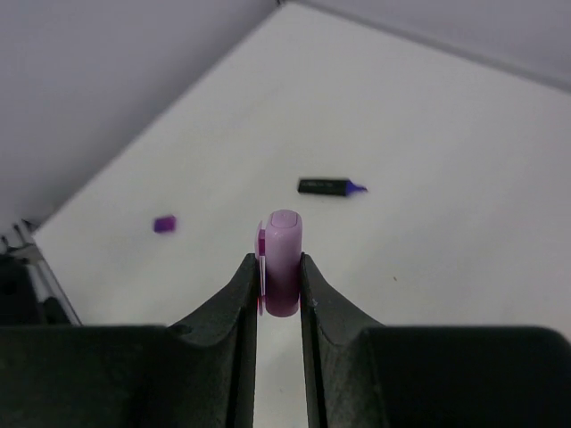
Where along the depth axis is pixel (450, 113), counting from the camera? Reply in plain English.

The depth of pixel (450, 113) is 20.0 in.

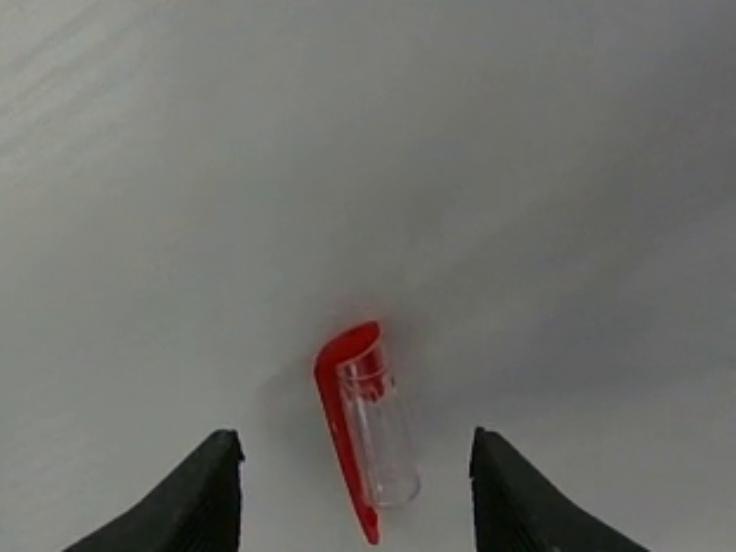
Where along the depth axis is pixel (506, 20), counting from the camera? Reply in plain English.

The depth of pixel (506, 20) is 5.1 in.

